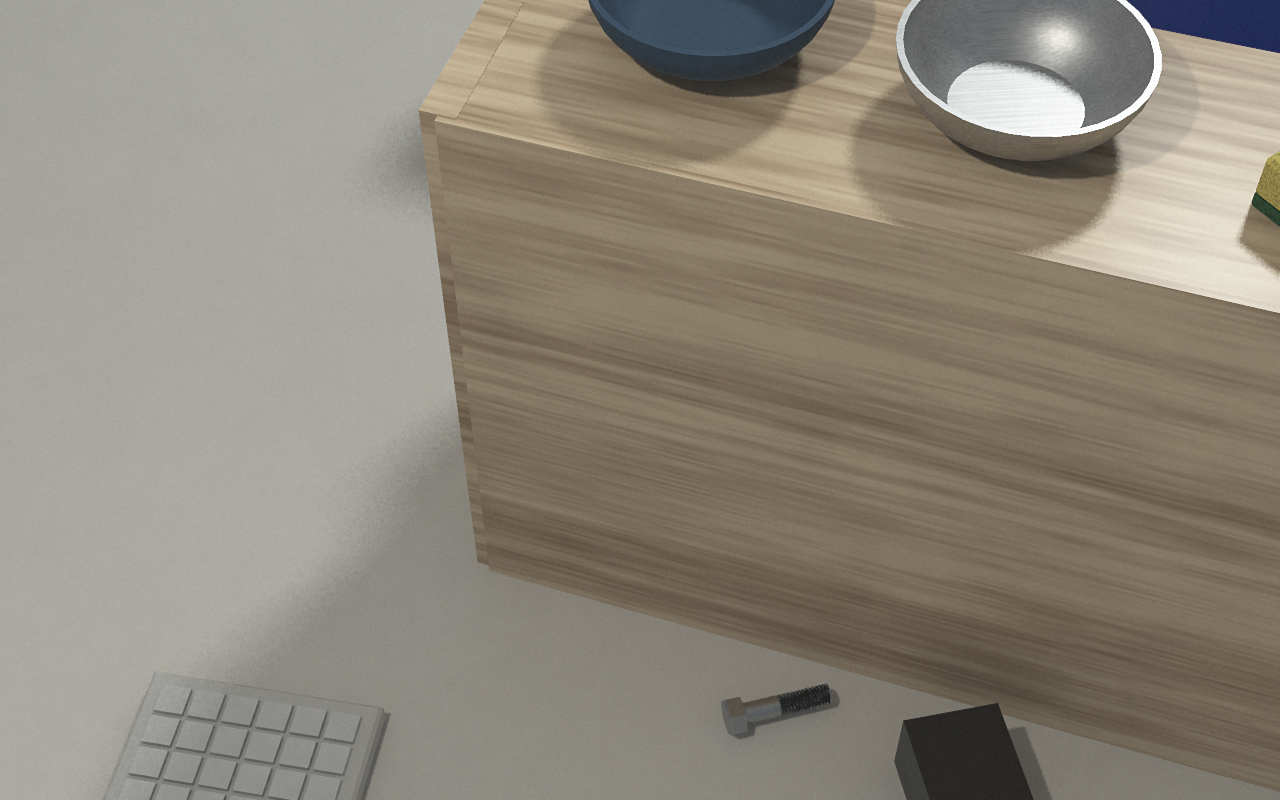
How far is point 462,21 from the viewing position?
4.457 feet

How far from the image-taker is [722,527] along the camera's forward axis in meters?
0.939

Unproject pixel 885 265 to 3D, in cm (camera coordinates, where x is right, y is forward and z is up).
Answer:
(10.3, 75.5, 5.6)

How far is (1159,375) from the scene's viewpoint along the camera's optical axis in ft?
2.469

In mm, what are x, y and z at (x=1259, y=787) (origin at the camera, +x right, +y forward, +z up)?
(329, 961, -206)

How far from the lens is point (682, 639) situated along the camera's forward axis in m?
1.019

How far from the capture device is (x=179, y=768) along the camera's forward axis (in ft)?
3.119

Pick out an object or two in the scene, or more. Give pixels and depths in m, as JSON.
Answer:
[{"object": "bolt", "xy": [771, 707], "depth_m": 0.975}]

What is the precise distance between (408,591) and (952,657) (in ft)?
1.020

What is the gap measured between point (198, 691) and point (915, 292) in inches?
18.27

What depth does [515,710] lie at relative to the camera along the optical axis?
3.251 ft

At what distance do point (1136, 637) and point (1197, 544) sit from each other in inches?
3.41

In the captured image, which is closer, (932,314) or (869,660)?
(932,314)

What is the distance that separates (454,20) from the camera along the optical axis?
1.359m

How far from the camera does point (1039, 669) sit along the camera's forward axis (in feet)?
3.098

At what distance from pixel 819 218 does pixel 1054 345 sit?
113 millimetres

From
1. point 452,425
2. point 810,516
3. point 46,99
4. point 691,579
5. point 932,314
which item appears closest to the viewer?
point 932,314

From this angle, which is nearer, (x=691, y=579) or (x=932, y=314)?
(x=932, y=314)
